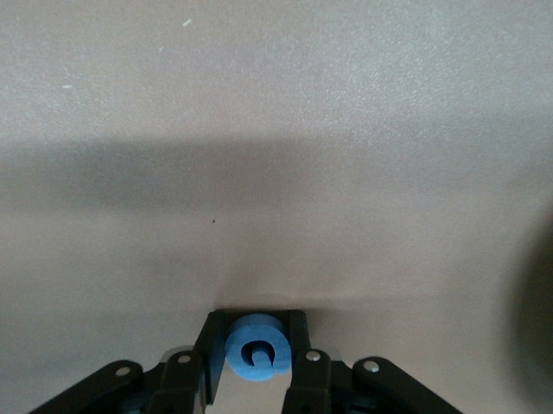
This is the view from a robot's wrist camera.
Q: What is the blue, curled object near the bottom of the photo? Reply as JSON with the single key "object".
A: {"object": "letter-shaped piece"}
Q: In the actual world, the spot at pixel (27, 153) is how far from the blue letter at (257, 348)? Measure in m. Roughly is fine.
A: ~0.13 meters
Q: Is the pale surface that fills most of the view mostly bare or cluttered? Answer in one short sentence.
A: The pale surface is mostly bare.
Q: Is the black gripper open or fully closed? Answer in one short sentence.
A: The gripper is partly open, with a gap between its fingers.
